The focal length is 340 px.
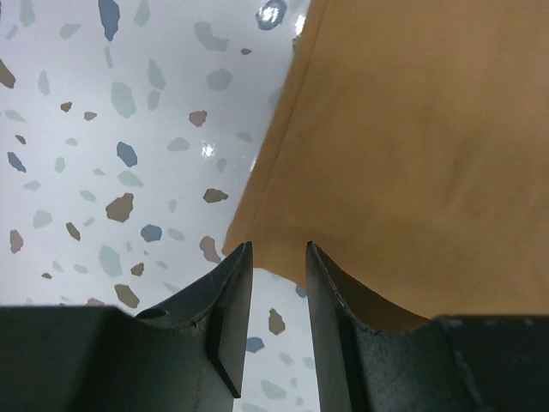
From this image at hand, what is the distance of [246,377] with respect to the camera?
238 millimetres

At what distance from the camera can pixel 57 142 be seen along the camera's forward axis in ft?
0.690

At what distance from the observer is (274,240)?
0.195 metres

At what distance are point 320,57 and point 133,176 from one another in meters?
0.129

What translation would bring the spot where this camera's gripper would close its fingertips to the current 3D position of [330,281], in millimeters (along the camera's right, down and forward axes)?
(16, 2, -52)

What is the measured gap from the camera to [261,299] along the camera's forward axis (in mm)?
214

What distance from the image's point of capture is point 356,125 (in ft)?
0.546

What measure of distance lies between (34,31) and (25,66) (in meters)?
0.022

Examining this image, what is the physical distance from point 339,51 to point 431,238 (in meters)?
0.104

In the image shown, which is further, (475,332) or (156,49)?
(156,49)

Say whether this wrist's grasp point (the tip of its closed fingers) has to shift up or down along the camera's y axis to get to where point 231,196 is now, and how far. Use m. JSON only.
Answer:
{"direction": "up", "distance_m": 0.027}

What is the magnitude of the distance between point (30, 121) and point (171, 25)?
11.5 centimetres

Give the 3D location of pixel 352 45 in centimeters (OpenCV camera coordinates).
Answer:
(3.3, -7.7, 15.6)

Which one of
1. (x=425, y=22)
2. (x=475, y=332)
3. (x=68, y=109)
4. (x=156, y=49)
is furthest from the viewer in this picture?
(x=68, y=109)

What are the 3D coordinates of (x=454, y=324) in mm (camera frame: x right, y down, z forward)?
(17, 11, 33)

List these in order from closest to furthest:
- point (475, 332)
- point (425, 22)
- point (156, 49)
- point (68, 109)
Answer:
point (475, 332) < point (425, 22) < point (156, 49) < point (68, 109)

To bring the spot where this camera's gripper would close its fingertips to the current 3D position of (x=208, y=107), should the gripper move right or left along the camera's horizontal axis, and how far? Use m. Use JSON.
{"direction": "left", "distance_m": 0.038}

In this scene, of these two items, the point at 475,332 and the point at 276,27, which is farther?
the point at 276,27

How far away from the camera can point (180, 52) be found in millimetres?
175

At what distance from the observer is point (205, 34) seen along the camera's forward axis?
0.169 m

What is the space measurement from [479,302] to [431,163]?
0.265 feet

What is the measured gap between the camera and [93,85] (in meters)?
0.192

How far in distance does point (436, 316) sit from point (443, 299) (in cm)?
17.0

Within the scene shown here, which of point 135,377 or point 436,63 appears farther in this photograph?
point 436,63

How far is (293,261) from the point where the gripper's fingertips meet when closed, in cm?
5.0

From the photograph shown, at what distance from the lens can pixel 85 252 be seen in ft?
0.769

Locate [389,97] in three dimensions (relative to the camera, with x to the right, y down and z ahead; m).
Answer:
(0.051, -0.054, 0.159)
